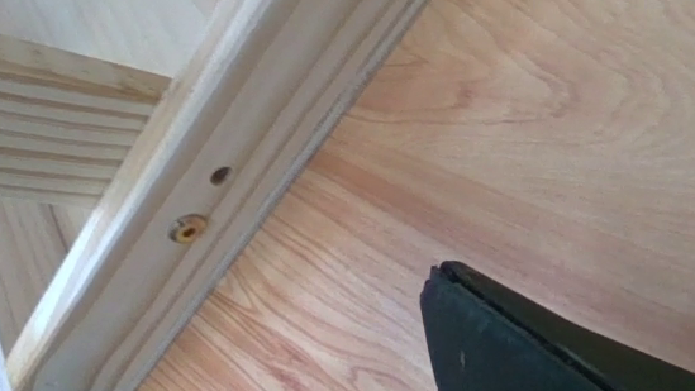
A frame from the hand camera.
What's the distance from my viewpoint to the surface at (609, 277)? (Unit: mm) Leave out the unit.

199

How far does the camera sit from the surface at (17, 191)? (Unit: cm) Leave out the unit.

22.6

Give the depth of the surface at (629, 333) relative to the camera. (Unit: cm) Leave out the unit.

19.5

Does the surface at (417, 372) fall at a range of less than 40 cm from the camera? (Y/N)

Y

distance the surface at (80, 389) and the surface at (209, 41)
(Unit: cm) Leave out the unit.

14.7

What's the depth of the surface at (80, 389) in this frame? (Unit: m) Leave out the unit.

0.290

